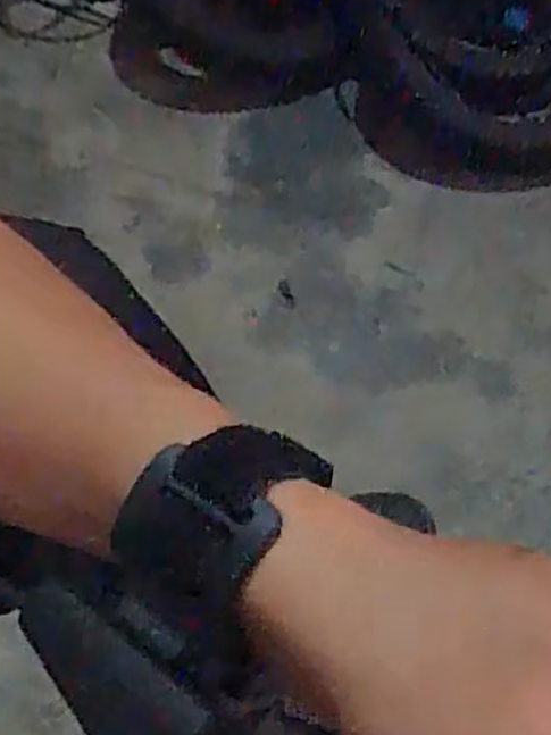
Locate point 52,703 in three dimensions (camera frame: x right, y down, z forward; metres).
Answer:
(-0.199, 0.304, 0.741)

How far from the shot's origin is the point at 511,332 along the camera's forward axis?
0.86 meters

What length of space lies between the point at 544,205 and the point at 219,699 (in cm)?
83.2

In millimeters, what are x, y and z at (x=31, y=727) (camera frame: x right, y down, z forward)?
(-217, 323, 735)

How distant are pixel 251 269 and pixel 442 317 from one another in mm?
211

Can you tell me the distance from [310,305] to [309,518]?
707mm

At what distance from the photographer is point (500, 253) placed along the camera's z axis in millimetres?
898

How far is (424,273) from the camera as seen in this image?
2.943ft

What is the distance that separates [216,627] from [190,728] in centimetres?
56.8

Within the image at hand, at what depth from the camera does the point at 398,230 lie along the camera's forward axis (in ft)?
3.05

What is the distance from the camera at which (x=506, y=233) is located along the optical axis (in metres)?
0.91

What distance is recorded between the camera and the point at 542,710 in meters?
0.16

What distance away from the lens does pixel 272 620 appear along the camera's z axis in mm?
188

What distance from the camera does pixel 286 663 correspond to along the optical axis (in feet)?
0.61

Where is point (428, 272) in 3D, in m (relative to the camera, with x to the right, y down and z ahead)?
(0.169, -0.102, 0.898)

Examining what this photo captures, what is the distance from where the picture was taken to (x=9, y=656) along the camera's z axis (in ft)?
2.52
